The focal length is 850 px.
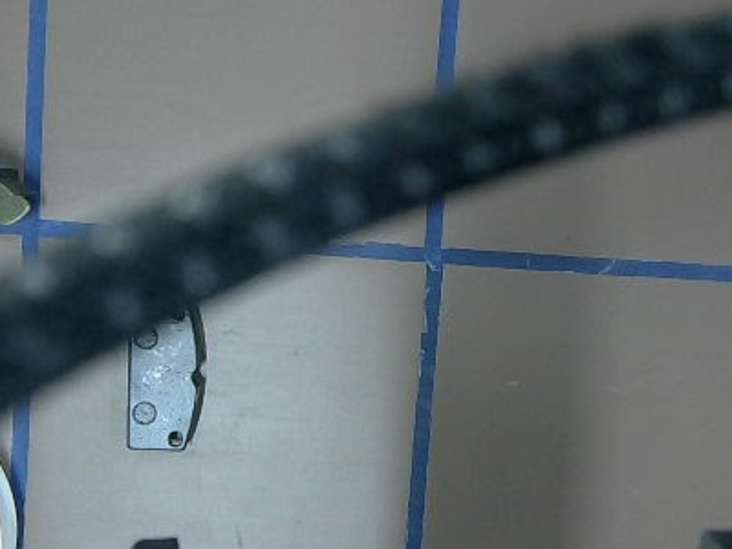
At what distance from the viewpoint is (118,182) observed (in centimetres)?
49.9

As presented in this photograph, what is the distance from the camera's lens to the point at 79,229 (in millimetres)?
501

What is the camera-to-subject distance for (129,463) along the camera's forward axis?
0.515m

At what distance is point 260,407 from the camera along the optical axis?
0.511 m

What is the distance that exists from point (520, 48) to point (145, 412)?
1.006 feet

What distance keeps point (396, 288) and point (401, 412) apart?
7.5 cm

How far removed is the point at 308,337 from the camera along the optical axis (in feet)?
1.665

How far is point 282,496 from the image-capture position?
0.516 meters

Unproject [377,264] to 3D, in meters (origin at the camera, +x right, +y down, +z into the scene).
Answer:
(0.007, -0.006, 0.503)

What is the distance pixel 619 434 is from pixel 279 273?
0.225 m

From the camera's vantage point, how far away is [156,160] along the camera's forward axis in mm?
498

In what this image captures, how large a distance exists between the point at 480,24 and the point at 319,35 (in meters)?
0.094

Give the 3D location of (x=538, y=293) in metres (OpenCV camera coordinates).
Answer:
(0.103, 0.011, 0.504)

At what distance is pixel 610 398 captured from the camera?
1.674 ft

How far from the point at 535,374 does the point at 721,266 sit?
0.418 ft

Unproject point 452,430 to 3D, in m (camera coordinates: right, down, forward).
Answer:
(0.052, 0.094, 0.512)

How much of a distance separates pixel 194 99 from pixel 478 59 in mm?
168

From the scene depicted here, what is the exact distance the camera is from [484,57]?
0.492 m
